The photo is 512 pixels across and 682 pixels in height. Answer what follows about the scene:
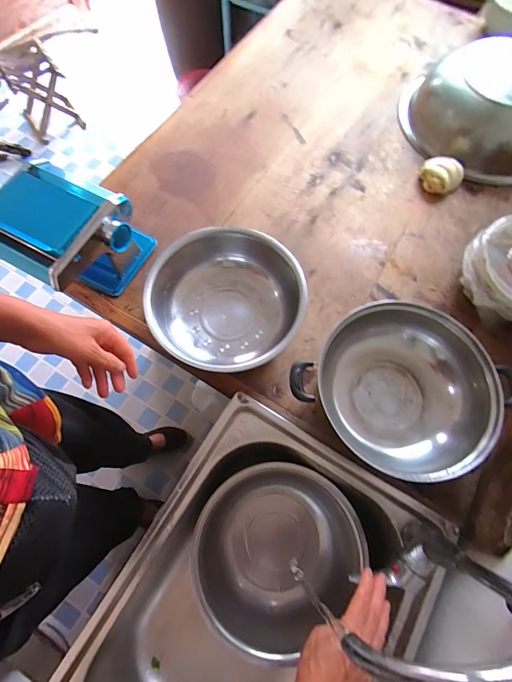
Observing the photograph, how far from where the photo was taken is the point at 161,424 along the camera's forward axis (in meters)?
1.197

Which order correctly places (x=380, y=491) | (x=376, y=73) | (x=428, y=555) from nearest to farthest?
(x=428, y=555)
(x=380, y=491)
(x=376, y=73)

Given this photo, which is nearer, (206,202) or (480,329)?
(480,329)

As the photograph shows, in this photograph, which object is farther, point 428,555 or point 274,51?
point 274,51

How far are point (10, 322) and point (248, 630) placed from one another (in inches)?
22.56

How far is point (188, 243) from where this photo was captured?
0.568 metres

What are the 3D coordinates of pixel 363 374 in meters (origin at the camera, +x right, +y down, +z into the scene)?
(0.179, 0.056, 0.557)

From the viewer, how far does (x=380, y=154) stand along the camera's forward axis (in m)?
0.750

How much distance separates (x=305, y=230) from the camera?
2.198 ft

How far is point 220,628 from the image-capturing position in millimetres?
511

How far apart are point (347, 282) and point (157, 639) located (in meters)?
0.727

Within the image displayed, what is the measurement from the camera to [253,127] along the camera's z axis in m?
0.772

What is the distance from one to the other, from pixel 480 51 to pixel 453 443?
0.873 metres

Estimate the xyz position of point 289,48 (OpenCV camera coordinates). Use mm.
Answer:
(88, -772, 896)

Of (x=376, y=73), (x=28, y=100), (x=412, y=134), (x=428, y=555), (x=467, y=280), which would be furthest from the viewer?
(x=28, y=100)

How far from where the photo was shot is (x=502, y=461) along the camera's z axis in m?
0.478

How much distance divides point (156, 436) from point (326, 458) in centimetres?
76.9

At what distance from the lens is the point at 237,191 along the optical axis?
69.5cm

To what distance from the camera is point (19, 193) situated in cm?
51.6

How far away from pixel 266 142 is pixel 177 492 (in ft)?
2.380

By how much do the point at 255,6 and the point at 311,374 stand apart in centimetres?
154.4

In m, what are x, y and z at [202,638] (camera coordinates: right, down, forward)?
(-0.100, 0.559, 0.624)

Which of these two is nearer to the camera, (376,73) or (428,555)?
(428,555)
